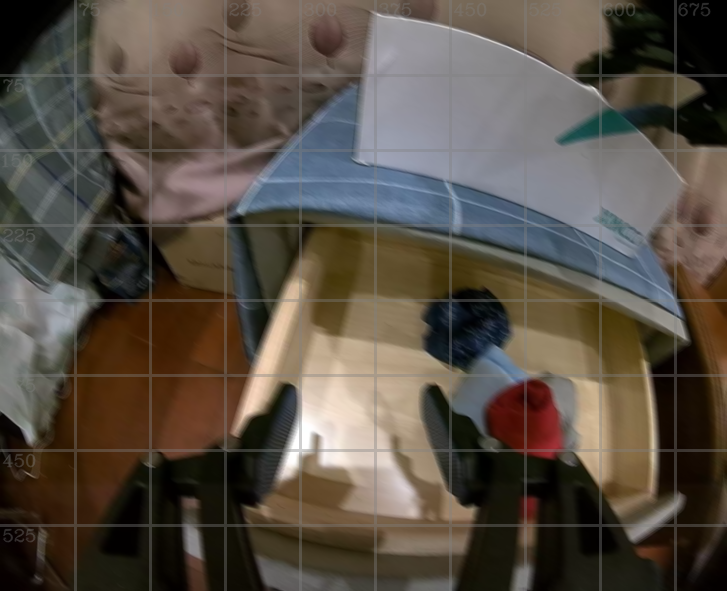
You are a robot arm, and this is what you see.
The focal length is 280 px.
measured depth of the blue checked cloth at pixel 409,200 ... 15 centimeters
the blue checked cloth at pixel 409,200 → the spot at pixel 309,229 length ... 11 centimeters
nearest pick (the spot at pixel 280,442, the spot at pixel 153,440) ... the spot at pixel 280,442
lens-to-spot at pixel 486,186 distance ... 18 centimeters
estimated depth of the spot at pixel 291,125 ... 43 centimeters
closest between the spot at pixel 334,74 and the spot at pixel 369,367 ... the spot at pixel 369,367
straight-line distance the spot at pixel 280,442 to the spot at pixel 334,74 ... 52 centimeters
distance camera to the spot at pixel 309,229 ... 24 centimeters
